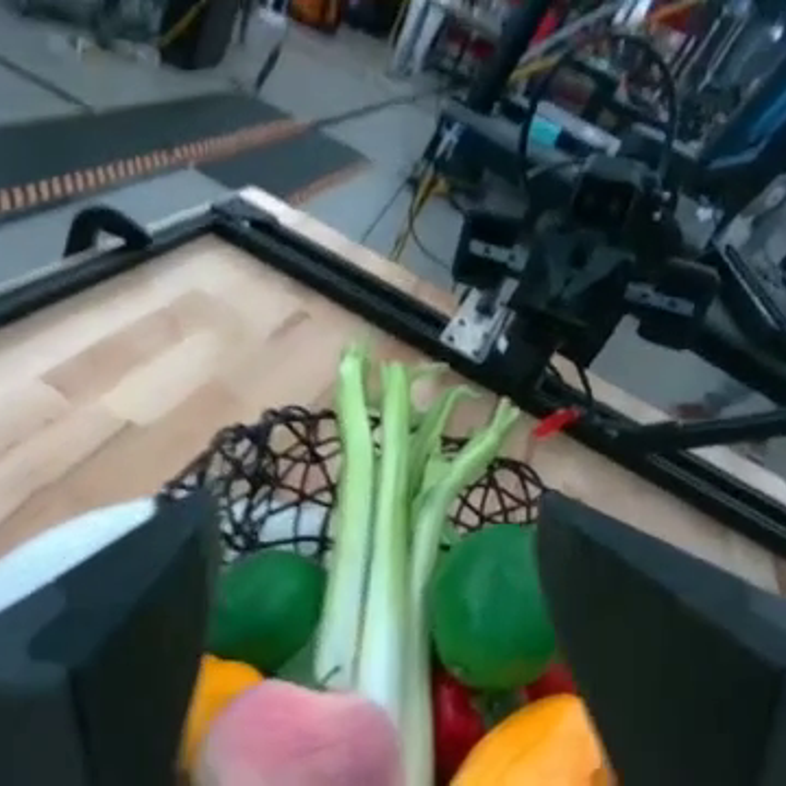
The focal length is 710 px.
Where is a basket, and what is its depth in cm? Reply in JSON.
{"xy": [269, 461], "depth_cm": 38.2}
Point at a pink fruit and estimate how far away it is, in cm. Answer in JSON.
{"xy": [293, 734], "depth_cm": 24.5}
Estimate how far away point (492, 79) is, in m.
1.153
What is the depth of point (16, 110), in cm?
278.6
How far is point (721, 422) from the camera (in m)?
0.666
